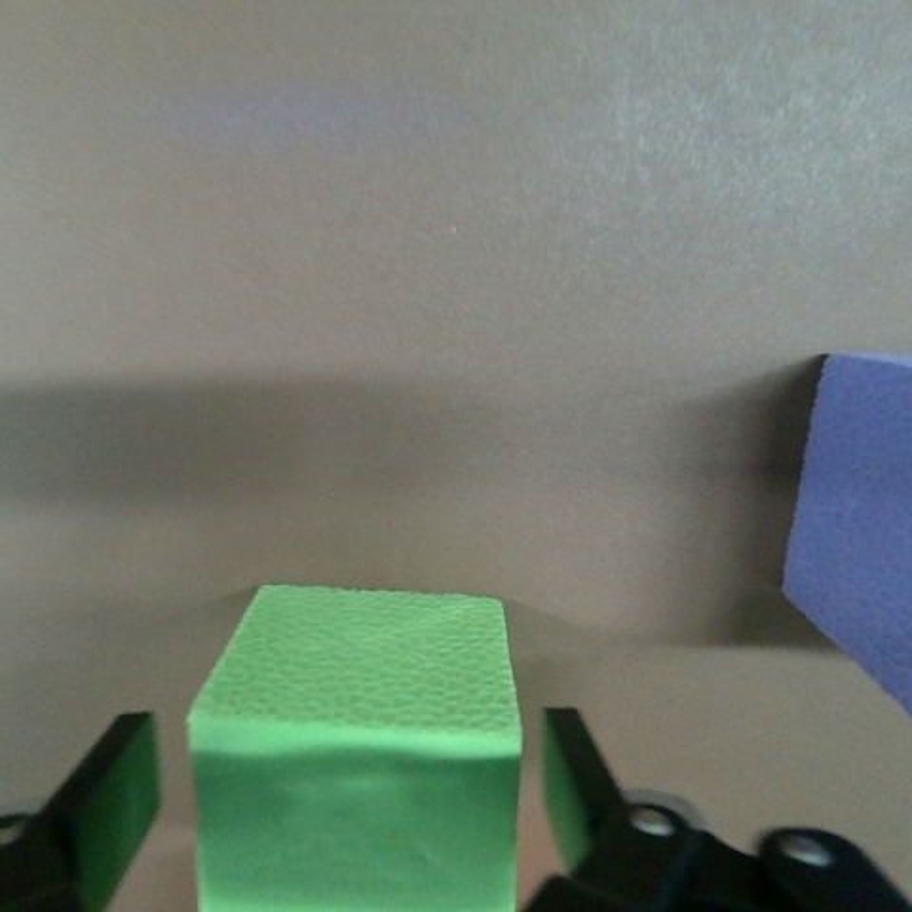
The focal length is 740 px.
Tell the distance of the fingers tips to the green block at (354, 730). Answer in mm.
41 millimeters
